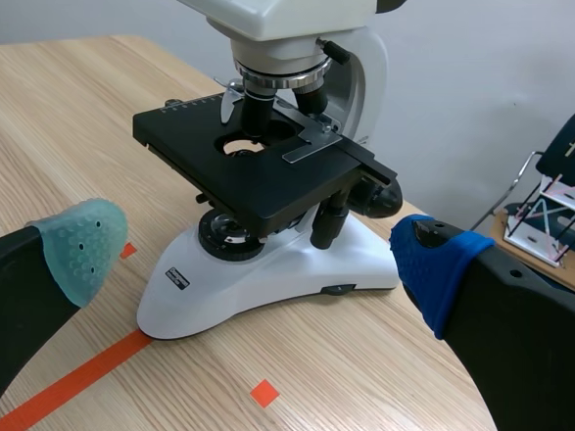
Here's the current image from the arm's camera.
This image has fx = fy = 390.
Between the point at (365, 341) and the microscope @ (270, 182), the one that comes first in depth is the microscope @ (270, 182).
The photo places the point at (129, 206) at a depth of 0.473 meters.
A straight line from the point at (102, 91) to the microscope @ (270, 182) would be 0.545 meters long.
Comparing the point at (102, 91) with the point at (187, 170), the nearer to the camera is the point at (187, 170).
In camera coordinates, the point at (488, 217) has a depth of 1.391 meters.
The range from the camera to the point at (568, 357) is 0.065 meters.
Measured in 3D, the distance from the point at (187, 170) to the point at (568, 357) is 0.230 meters.
